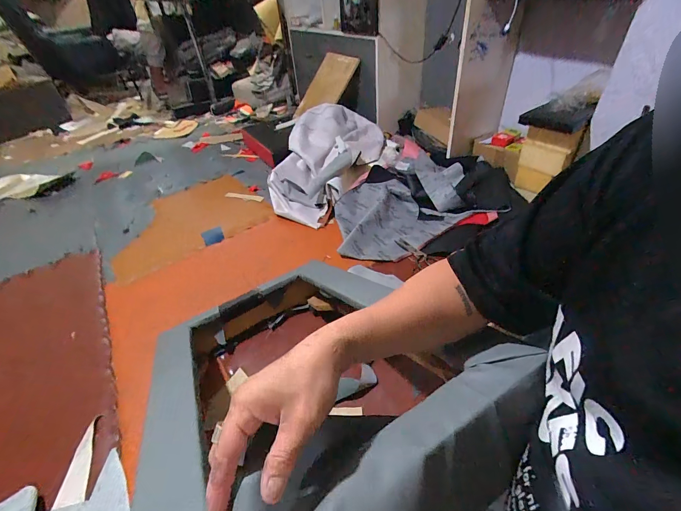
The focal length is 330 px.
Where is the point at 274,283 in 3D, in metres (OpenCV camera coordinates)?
(-0.169, 0.071, 0.839)

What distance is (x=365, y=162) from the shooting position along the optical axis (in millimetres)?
1344

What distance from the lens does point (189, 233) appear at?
3.757 ft

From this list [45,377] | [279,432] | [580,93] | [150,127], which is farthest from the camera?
[150,127]

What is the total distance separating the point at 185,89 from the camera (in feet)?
6.614

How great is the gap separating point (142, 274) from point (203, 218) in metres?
0.288

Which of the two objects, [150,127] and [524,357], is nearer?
[524,357]

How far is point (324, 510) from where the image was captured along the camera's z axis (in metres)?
0.264

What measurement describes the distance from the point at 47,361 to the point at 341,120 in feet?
4.155

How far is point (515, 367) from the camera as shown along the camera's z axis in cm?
34.7

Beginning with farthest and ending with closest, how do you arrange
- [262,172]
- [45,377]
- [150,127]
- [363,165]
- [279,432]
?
[150,127] > [262,172] > [363,165] > [45,377] > [279,432]

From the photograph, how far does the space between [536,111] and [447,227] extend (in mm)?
444

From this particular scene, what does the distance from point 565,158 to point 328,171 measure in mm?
793

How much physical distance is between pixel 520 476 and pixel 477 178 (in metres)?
1.148

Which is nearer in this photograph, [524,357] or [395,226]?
[524,357]

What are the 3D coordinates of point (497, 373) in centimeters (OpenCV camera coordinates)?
(16.5, 12.4, 34.5)

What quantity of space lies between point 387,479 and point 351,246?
814mm

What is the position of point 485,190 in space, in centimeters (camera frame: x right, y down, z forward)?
(56.5, -25.3, 128.1)

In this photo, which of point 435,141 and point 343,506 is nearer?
point 343,506

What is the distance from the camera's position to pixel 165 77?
2151 millimetres

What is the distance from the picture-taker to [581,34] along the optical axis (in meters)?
1.087

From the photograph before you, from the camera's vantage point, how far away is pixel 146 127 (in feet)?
6.546

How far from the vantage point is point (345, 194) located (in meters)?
1.243
